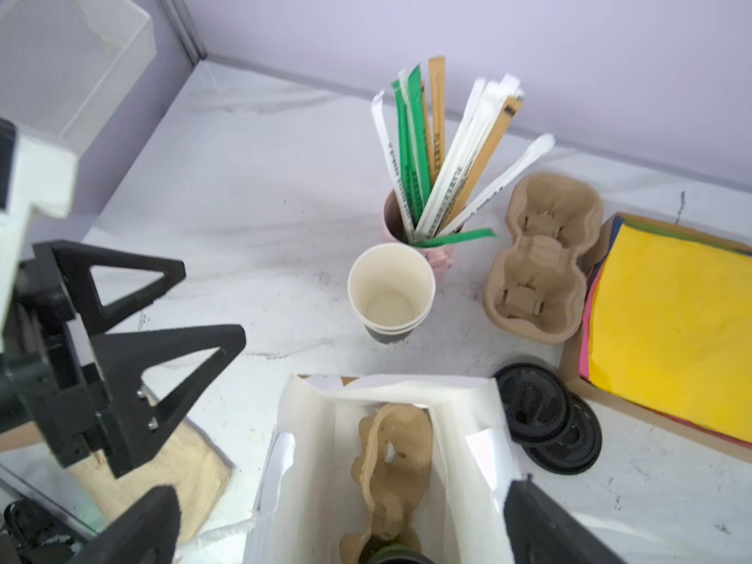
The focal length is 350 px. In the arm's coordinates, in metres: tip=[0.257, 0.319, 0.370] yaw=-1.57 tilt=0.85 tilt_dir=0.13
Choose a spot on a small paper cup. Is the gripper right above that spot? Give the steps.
Small paper cup: at (391, 277)
Going straight down, the gripper lands at: (380, 465)
Offset right in the picture ≈ 0.022 m
Offset up in the picture ≈ 0.192 m
Picture right, in the arm's axes = (cos(yaw), sin(yaw)) = (cos(-1.57), sin(-1.57)) = (0.001, -1.000)
Picture up, in the arm's axes = (-sin(yaw), cos(yaw)) = (1.000, 0.001)
Move = offset right · picture right + offset up · picture up = 0.022 · (0.001, -1.000) + 0.192 · (1.000, 0.001) = (0.192, -0.022) m
Target = tip + move = (0.257, 0.319) + (0.192, -0.022) = (0.449, 0.297) m
Length of the move = √(0.192² + (-0.022)²) = 0.193 m
Lined up (within 0.02 m)? 0.193 ≥ 0.02, so no
